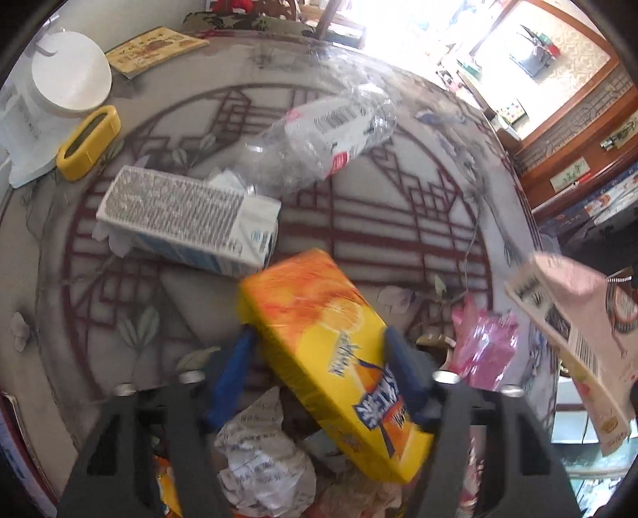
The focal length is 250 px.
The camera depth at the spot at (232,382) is 7.9 cm.
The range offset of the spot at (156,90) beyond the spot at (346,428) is 9.9 cm.
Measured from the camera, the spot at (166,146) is 17.4 cm away.
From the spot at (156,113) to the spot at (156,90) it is 6.0 cm.
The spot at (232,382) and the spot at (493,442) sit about 9.5 cm from each other.
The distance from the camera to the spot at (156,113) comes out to 18.2 cm.
